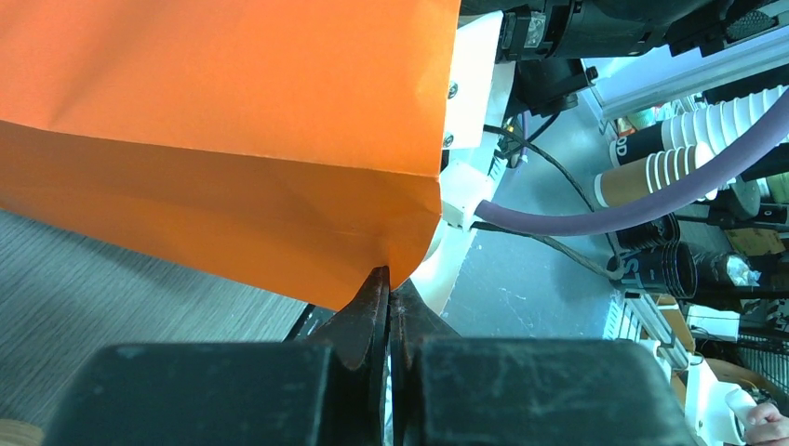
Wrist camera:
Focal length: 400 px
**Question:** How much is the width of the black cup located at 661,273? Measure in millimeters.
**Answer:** 73 millimeters

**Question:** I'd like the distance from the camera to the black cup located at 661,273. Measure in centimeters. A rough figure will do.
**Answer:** 63 centimeters

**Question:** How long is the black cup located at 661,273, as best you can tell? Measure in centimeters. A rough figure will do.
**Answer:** 12 centimeters

